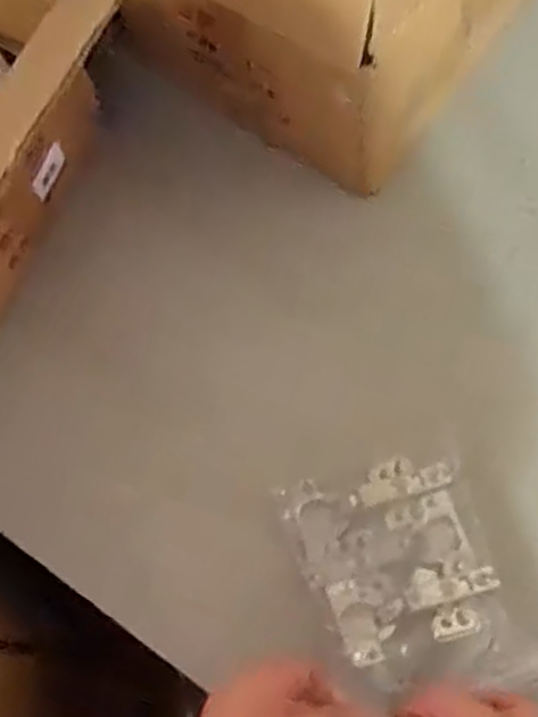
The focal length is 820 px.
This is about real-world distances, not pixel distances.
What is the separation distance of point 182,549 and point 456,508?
0.190 m

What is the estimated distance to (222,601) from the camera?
524mm

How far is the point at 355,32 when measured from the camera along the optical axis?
554 mm

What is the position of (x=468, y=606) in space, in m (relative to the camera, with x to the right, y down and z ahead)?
(0.130, 0.163, 0.507)

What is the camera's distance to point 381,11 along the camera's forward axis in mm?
553

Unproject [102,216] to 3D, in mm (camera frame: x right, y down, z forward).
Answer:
(-128, -105, 687)

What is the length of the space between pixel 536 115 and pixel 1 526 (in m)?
0.516

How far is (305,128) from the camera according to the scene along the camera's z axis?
0.647 m

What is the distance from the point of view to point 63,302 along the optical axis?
0.653 meters

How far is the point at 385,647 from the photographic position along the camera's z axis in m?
0.476

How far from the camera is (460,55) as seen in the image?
67.8 cm

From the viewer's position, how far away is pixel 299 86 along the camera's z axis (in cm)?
62.4

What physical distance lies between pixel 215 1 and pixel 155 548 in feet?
1.246

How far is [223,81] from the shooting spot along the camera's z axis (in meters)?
0.667

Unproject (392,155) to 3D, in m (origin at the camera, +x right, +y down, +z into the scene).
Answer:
(0.098, -0.151, 0.661)
